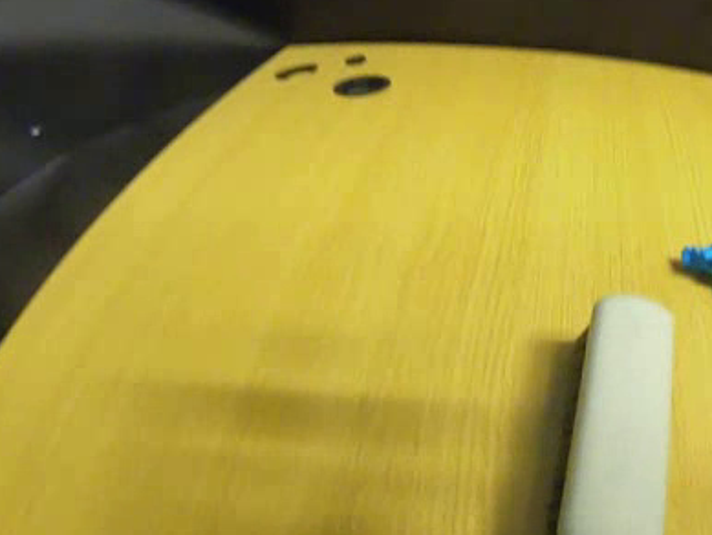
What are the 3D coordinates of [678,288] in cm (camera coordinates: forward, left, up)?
(28.4, -17.4, -0.9)

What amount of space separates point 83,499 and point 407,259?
0.742ft

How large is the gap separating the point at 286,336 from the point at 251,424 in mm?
57

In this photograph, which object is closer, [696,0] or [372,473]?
[372,473]

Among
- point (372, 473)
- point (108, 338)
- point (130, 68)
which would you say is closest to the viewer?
point (372, 473)

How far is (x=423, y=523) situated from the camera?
0.211m

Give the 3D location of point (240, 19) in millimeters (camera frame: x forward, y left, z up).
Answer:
(592, 147, 309)

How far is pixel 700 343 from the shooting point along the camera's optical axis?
254 millimetres

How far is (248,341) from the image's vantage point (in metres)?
0.304

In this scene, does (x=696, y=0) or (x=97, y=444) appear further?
(x=696, y=0)

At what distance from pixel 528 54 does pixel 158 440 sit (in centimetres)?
50.6

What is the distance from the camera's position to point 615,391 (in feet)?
0.621

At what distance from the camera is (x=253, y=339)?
304 millimetres

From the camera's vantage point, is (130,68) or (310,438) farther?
(130,68)

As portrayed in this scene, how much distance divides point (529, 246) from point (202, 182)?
248 mm

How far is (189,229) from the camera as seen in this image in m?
0.387

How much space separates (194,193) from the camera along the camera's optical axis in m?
0.420

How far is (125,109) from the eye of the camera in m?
0.614

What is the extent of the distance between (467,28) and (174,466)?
1.694 ft

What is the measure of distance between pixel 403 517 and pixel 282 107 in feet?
1.337

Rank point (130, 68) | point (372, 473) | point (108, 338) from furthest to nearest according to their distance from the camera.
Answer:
point (130, 68)
point (108, 338)
point (372, 473)

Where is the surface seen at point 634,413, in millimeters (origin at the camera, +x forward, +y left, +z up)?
(180, -95, -57)

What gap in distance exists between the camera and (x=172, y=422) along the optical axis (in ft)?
0.897
